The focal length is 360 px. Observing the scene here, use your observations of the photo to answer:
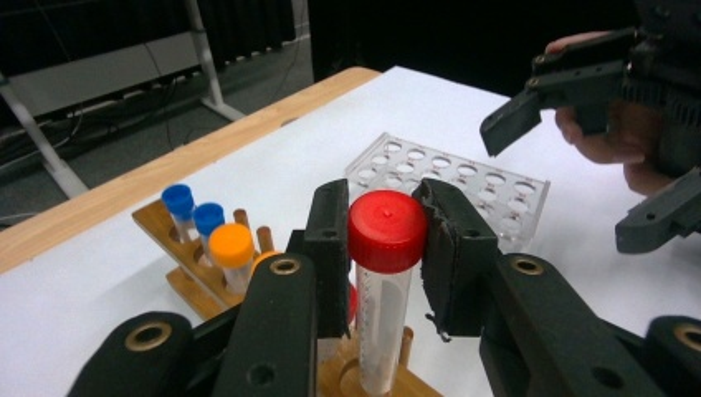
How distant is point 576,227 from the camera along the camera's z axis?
0.353 meters

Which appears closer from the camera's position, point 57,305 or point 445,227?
point 445,227

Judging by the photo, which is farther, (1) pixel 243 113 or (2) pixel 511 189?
(1) pixel 243 113

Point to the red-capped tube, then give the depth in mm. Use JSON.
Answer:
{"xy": [384, 280], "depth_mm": 90}

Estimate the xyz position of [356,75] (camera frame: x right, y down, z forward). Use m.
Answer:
(0.011, -0.241, 0.697)

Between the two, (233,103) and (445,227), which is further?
(233,103)

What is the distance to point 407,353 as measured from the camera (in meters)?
0.196

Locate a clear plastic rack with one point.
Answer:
(450,177)

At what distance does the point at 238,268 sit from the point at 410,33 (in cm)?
130.6

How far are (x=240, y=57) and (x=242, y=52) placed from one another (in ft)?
0.111

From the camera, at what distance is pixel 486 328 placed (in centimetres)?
7.3

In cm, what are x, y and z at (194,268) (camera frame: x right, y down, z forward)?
(-9.2, 4.1, 21.2)

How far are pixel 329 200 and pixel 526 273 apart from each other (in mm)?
45

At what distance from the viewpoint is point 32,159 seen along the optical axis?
1.557 metres

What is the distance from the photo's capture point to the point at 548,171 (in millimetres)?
423

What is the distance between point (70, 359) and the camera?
25.8 centimetres

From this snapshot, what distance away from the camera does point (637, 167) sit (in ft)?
0.775

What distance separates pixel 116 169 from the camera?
1.498 meters

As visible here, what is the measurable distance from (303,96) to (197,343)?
23.84 inches
